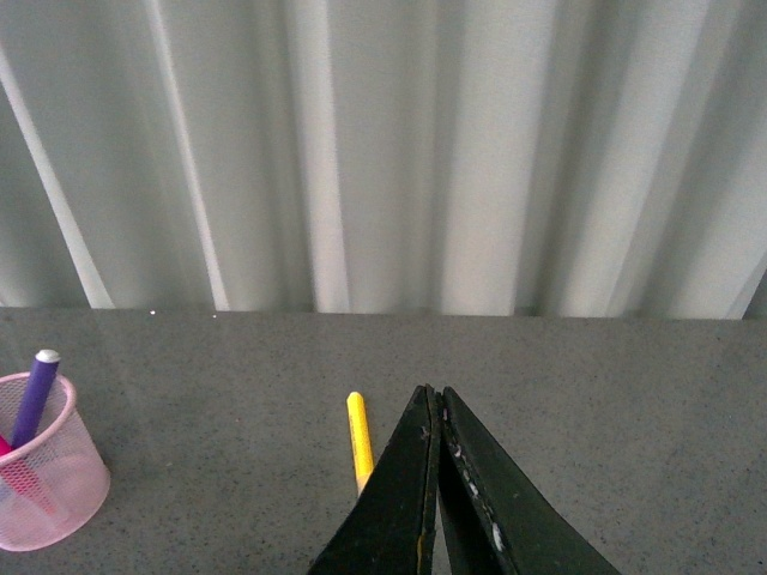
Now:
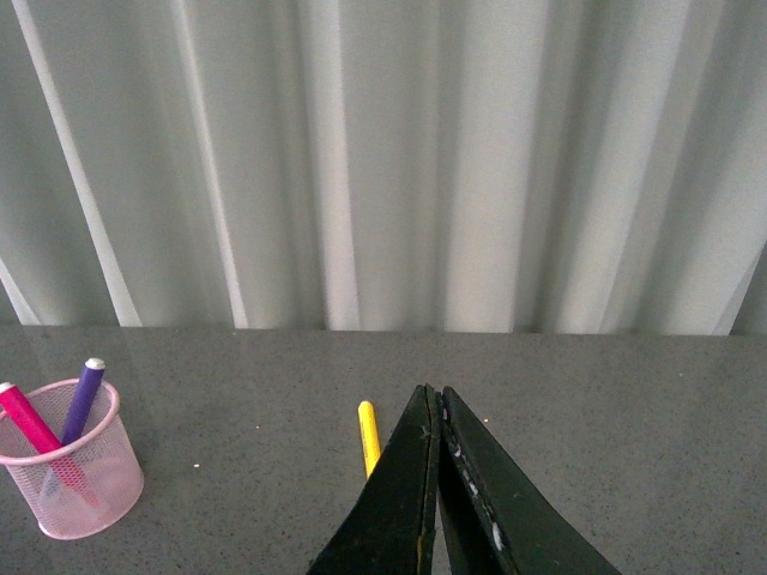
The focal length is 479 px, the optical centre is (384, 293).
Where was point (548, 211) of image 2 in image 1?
[554, 185]
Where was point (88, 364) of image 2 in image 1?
[39, 357]
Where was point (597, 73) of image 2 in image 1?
[614, 30]
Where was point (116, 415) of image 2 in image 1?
[74, 412]
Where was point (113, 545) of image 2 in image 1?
[72, 557]
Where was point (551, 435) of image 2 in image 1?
[556, 429]
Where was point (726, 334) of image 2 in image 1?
[739, 319]
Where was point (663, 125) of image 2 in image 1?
[686, 89]
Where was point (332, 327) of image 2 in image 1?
[320, 309]
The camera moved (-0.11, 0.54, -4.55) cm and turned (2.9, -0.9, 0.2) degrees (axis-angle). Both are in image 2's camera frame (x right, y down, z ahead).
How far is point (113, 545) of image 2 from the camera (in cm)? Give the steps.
In image 1: (72, 557)
Lens distortion: small
Corrected for the turn = (72, 557) rotated by (-2.9, 0.9, -0.2) degrees = (74, 588)
Parallax in y = 588 − 545 = 43 px
Pixels from centre = 588 − 293 = 295 px
Depth = (focal length × move down − pixels from centre × move ahead) / parallax = (479 × 0.54 − 295 × (-4.55)) / 43 = (258.66 − (-1342.25)) / 43 = 1600.91 / 43 = 37.2 cm
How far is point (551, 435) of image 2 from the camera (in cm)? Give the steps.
In image 1: (556, 429)
Lens distortion: small
Corrected for the turn = (556, 429) rotated by (-2.9, 0.9, -0.2) degrees = (568, 456)
Parallax in y = 456 − 435 = 21 px
Pixels from centre = 456 − 293 = 163 px
Depth = (focal length × move down − pixels from centre × move ahead) / parallax = (479 × 0.54 − 163 × (-4.55)) / 21 = (258.66 − (-741.65)) / 21 = 1000.31 / 21 = 47.6 cm
